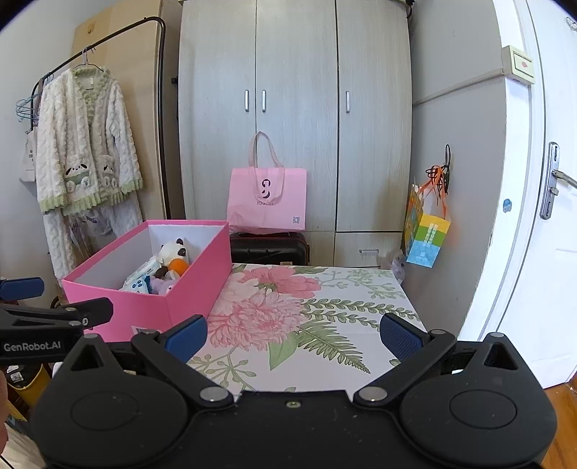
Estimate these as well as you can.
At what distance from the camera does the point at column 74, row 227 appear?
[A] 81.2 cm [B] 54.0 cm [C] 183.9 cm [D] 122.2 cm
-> D
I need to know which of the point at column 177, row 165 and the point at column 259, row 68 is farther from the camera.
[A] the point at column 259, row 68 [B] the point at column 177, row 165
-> B
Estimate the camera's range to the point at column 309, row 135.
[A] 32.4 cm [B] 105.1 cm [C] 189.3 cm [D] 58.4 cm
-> B
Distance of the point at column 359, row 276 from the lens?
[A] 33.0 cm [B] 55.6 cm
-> B
